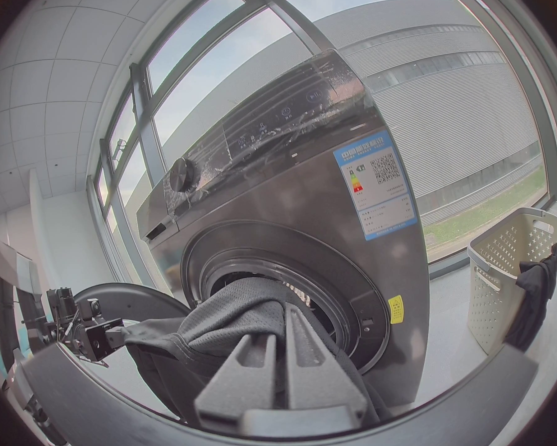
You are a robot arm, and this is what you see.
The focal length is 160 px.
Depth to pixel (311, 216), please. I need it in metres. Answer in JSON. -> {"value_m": 0.196}
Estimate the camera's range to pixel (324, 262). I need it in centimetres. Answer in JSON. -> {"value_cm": 21.4}
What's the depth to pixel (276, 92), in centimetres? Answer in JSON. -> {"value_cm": 16.4}
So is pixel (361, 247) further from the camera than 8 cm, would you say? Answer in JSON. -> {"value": true}
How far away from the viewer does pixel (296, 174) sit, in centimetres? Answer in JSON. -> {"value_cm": 18.7}
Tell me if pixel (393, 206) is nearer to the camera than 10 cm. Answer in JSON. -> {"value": false}
